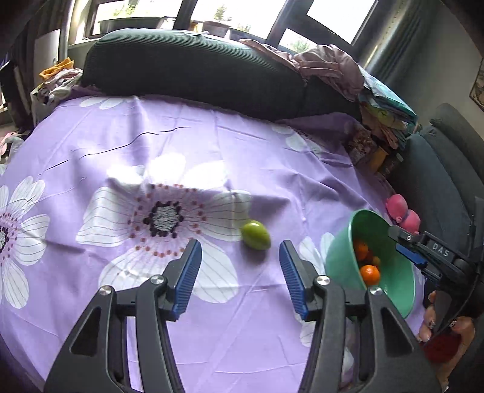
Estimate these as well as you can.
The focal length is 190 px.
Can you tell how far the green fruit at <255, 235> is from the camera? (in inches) Around 9.2in.
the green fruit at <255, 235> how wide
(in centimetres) Around 4.6cm.
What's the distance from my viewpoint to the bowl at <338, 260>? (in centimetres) Around 22.0cm.
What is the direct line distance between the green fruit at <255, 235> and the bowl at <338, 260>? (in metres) Around 0.121m.
